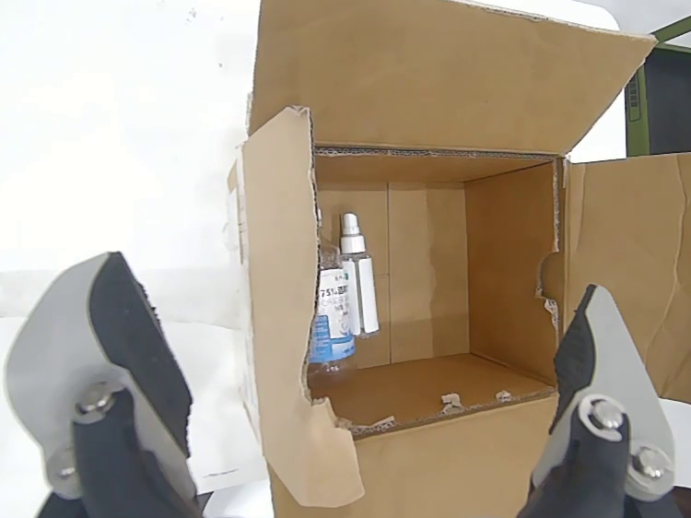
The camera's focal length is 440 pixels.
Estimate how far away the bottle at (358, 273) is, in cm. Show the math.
Real size ≈ 13.9 cm
Edge pixels: (347, 212), (369, 335)
Size in pixels = √((369 - 347)² + (335 - 212)²) = 125 px
Depth = focal length × real size / size in pixels = 440 × 13.9 / 125 = 48.9 cm
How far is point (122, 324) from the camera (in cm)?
9.5
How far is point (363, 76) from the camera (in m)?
0.288
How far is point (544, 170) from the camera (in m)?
0.438
